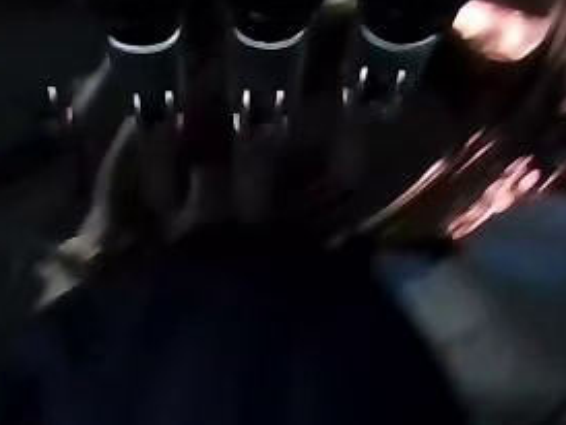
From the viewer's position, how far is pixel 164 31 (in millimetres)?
135

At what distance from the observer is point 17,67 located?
2.12 inches

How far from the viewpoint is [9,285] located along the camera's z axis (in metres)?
0.06

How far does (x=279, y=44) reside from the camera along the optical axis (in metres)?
0.14

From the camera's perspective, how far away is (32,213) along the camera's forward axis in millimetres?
59
